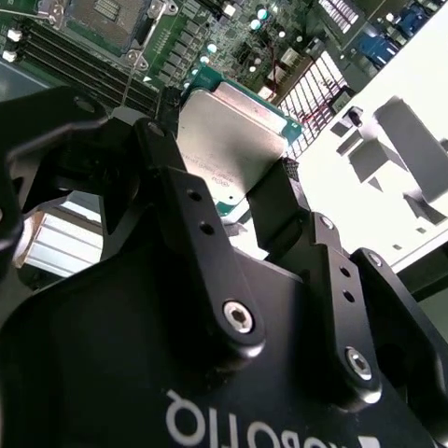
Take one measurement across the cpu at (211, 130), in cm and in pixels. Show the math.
True span ≈ 4.5 cm
Opposite edges: (181, 106), (264, 172)
Apparent span = √((264 - 181)² + (172 - 106)²) = 106 px
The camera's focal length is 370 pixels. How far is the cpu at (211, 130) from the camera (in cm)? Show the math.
Depth = focal length · true span / apparent span = 370 · 4.5 / 106 = 15.7 cm
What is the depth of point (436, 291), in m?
1.89
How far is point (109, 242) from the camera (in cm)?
11.2
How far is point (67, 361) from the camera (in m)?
0.06
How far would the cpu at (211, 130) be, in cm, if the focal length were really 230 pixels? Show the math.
Depth = focal length · true span / apparent span = 230 · 4.5 / 106 = 9.8 cm
